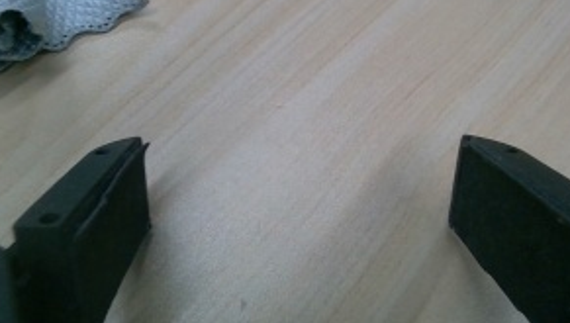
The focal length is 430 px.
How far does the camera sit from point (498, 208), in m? 0.082 m
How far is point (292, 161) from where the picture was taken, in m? 0.114 m
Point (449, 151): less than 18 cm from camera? yes
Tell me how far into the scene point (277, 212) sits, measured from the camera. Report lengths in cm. 10.7 cm
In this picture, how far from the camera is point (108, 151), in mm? 76 mm
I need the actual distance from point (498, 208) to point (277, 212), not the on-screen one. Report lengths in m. 0.049 m
